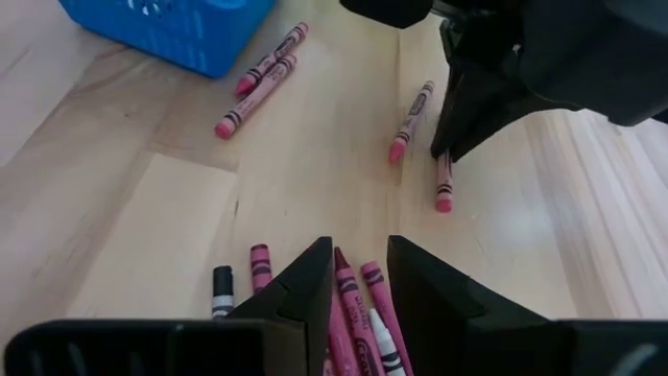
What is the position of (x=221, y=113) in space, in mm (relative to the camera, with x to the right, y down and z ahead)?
(-63, -44, 192)

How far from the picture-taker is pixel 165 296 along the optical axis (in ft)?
0.444

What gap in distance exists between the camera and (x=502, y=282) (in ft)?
0.614

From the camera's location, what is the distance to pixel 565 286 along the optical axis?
198mm

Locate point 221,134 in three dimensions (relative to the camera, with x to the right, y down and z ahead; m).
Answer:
(-0.059, -0.030, 0.182)

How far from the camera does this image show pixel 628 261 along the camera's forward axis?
226 millimetres

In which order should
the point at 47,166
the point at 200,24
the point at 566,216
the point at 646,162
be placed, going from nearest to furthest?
1. the point at 47,166
2. the point at 200,24
3. the point at 566,216
4. the point at 646,162

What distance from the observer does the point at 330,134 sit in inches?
8.21

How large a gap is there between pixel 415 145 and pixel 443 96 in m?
0.066

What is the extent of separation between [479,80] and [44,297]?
0.693 ft

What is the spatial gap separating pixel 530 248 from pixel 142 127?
23.2 centimetres

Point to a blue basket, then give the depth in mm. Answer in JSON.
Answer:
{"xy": [172, 30], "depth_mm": 179}

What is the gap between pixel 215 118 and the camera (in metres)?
0.189

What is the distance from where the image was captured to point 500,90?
0.601 ft

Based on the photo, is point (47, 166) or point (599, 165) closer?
point (47, 166)

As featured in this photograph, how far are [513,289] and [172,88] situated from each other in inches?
8.75

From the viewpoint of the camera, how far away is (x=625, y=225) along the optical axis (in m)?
0.247

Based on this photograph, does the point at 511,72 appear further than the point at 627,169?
No
